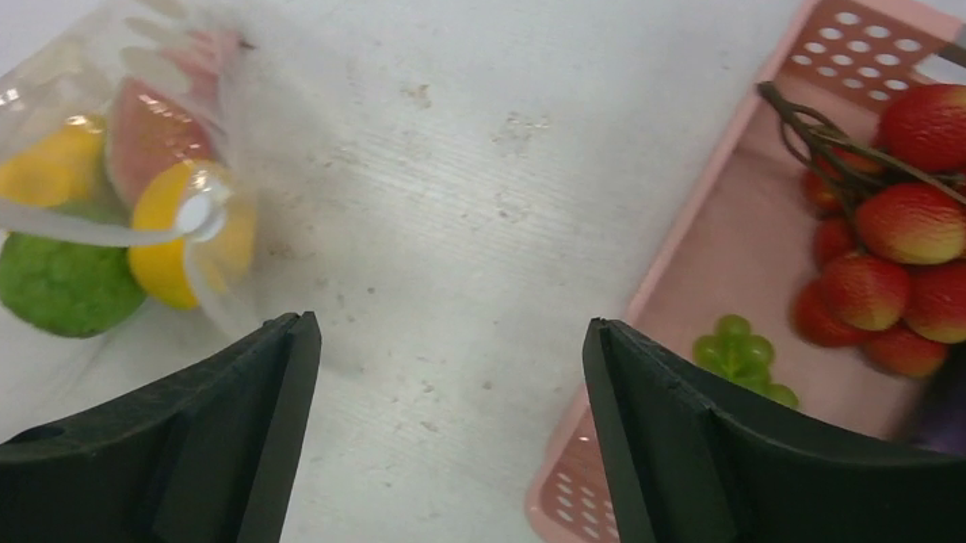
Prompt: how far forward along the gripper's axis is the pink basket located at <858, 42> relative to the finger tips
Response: 18.3 cm

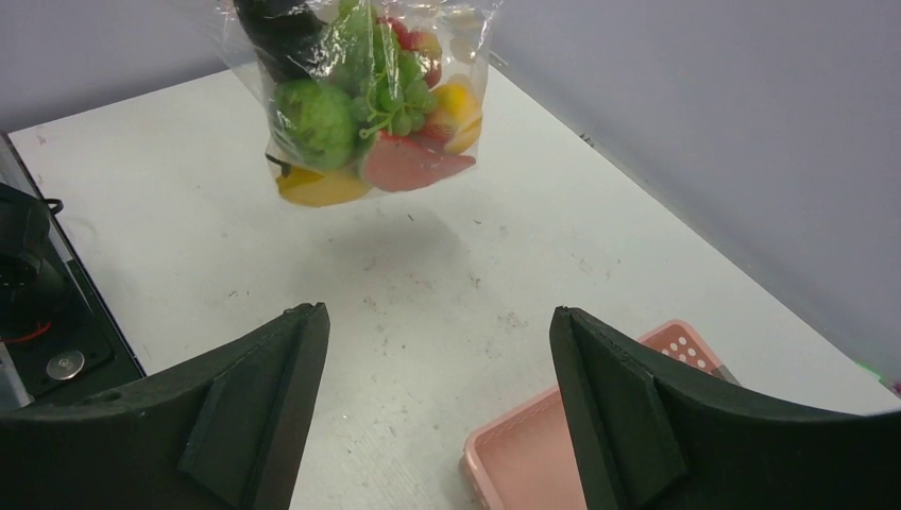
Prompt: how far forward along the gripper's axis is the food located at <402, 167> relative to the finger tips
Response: 25.4 cm

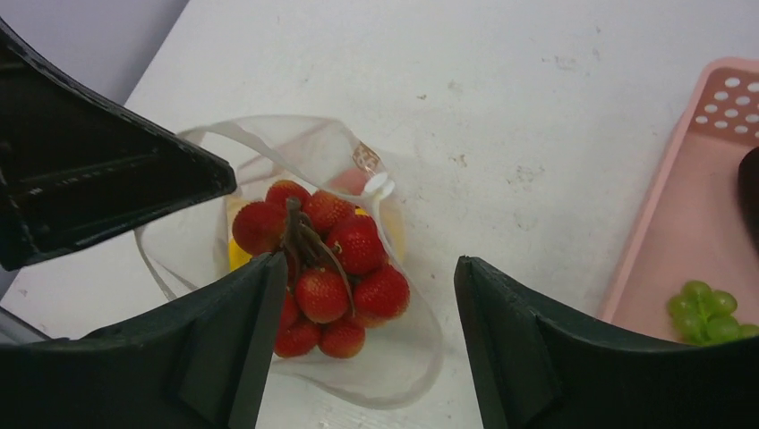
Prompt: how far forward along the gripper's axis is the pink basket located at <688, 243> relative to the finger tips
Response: 10.9 cm

